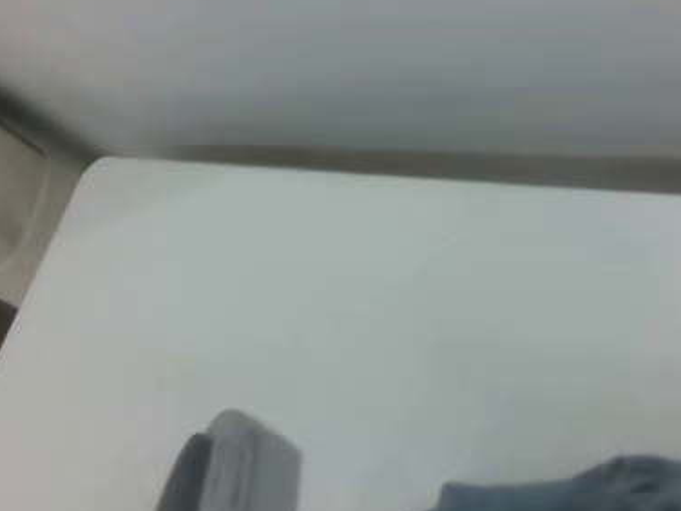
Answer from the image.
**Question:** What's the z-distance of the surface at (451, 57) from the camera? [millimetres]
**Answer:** 565 mm.

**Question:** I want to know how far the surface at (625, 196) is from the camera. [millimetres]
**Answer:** 520 mm.

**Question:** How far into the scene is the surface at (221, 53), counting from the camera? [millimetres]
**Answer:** 660 mm.

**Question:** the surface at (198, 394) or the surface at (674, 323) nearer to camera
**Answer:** The surface at (674, 323).

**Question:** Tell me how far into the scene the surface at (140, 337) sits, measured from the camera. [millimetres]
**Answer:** 745 mm.

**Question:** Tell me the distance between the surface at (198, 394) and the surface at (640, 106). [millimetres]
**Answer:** 312 mm.

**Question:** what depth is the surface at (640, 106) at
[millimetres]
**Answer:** 542 mm.

